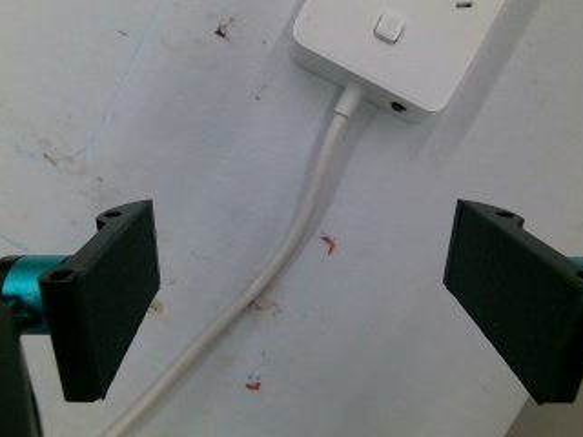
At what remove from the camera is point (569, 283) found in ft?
0.233

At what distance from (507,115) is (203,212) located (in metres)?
0.181

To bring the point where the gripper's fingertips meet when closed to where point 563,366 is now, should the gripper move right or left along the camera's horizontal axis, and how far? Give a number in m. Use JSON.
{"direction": "right", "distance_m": 0.046}

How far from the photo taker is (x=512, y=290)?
0.282ft

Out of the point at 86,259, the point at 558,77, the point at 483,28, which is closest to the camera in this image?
the point at 86,259

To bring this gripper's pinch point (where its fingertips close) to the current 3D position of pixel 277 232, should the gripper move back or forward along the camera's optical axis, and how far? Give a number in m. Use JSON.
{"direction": "forward", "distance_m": 0.117}

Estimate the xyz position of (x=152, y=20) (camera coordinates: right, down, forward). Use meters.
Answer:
(-0.081, -0.114, 0.223)

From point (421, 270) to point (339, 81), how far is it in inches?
4.61

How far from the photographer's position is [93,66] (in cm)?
22.4

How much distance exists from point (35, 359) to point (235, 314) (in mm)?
129

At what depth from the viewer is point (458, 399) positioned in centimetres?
23.9

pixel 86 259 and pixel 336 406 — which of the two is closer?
pixel 86 259

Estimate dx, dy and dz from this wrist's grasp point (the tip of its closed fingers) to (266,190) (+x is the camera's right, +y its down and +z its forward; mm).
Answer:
(-17, -24, 116)

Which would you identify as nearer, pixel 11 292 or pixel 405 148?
pixel 11 292

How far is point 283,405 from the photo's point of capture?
23.8cm

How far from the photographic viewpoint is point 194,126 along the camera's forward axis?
227 millimetres

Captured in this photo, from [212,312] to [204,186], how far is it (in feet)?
0.246

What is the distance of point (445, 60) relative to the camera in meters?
0.198

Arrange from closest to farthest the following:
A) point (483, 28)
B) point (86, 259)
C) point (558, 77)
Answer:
point (86, 259), point (483, 28), point (558, 77)

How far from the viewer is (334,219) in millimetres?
231

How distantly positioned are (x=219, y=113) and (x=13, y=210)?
5.44 inches

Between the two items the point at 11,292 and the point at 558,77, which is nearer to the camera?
the point at 11,292

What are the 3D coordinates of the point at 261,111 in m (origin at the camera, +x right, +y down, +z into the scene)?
(-0.018, -0.061, 0.227)

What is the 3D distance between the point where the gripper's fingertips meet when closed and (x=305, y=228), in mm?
113

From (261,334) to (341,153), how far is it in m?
0.116

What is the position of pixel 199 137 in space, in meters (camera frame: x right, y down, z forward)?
(-0.054, -0.047, 0.227)

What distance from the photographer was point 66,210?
22.9 cm
